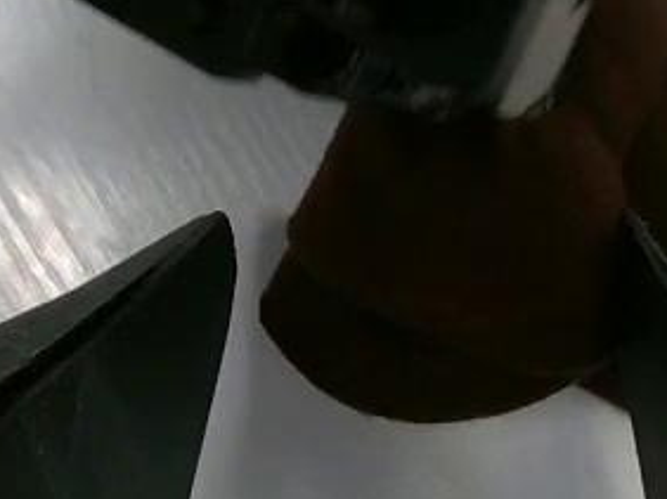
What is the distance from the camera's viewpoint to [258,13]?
6.6 centimetres

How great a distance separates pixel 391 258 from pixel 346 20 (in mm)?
80

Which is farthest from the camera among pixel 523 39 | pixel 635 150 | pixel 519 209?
pixel 635 150

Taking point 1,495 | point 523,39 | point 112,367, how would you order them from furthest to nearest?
point 112,367 → point 1,495 → point 523,39

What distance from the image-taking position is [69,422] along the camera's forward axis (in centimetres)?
9.6

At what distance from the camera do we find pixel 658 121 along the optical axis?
0.521 ft

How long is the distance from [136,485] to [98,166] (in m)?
0.08

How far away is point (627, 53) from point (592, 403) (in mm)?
69

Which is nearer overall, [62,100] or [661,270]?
[661,270]

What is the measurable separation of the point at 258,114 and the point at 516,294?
0.07m

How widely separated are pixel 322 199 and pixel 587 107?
45 millimetres

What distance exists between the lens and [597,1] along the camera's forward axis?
145 mm

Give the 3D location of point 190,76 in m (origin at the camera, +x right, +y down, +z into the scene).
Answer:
(-0.027, -0.033, 0.177)

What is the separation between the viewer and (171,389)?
126mm

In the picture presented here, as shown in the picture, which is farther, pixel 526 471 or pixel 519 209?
pixel 526 471

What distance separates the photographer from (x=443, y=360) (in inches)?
5.50

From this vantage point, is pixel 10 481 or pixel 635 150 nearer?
pixel 10 481

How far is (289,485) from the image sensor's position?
0.585ft

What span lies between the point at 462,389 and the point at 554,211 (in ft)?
0.10

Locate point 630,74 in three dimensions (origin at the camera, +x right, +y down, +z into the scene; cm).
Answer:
(4.9, -2.9, 14.8)

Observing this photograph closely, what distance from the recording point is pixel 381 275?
137 mm

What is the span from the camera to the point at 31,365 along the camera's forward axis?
0.306 ft

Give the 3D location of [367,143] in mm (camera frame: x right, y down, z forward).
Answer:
(5, -16, 138)
